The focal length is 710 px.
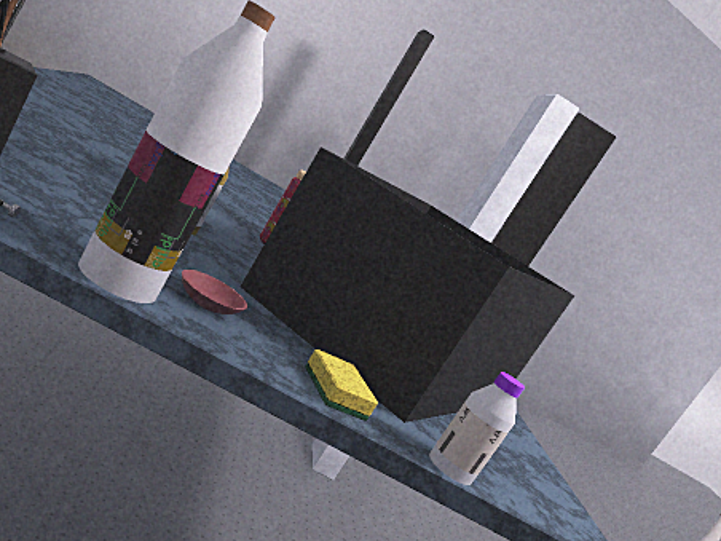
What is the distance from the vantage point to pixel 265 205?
1.746m

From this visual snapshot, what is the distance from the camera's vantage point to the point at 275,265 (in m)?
0.951

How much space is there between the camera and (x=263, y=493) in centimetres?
197.5

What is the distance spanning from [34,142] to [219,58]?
52.8 centimetres

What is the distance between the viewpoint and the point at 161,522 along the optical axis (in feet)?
5.253

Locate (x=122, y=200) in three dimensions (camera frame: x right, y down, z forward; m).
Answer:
(-0.234, -0.069, 0.687)

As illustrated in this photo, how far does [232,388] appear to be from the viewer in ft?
2.345

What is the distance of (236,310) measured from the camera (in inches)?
31.77

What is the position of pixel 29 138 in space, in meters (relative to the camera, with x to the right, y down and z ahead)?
(-0.504, -0.202, 1.061)

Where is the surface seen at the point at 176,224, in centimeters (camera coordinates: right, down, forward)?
(-18.2, -4.6, 69.5)

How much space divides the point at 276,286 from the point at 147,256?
0.273 meters

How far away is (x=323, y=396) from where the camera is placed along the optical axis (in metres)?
0.759

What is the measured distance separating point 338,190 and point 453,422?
0.330 meters

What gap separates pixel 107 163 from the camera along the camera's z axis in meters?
1.199

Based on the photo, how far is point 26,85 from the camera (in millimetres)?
859

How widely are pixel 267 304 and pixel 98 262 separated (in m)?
0.295
